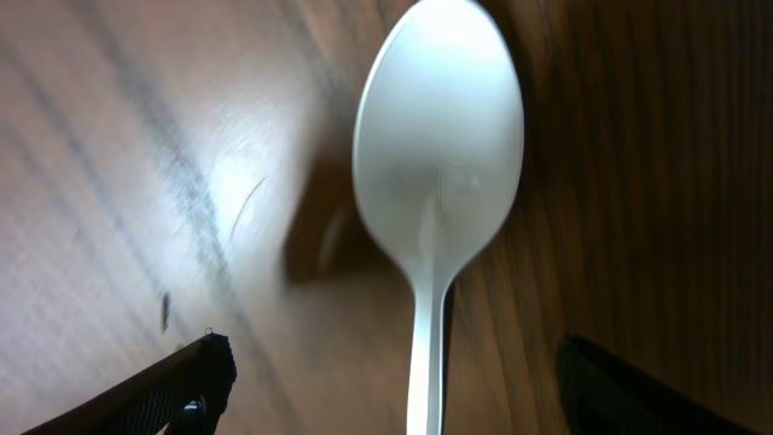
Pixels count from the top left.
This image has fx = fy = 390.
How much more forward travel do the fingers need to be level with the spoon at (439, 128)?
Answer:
1.7 cm.
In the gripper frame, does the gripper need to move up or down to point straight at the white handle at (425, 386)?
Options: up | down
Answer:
down
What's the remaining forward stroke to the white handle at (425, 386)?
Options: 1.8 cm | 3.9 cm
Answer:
1.8 cm
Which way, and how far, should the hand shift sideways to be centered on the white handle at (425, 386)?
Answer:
Right by 1.2 cm.
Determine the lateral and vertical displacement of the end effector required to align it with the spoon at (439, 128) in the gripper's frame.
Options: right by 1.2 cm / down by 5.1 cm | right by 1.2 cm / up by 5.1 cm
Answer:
right by 1.2 cm / up by 5.1 cm
